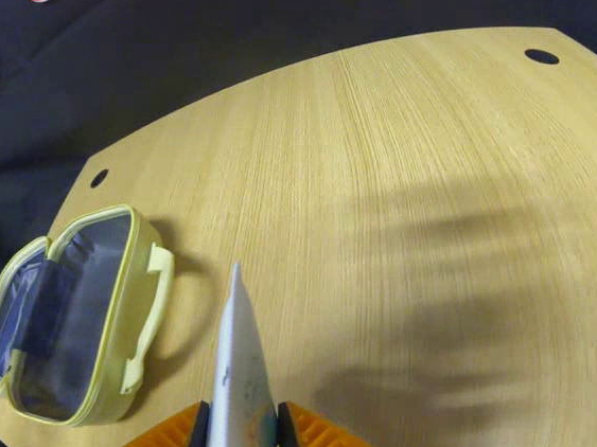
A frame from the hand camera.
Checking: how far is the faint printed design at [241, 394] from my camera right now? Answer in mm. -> The camera is 104 mm from the faint printed design at [241, 394].
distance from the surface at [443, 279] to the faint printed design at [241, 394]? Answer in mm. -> Straight line: 185 mm.
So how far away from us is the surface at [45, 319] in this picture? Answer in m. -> I'd estimate 0.335 m.
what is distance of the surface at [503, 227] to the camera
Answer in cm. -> The surface at [503, 227] sits about 23.6 cm away.
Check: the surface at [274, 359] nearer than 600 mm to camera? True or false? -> true
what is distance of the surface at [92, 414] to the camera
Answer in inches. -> It's about 8.5 in away.
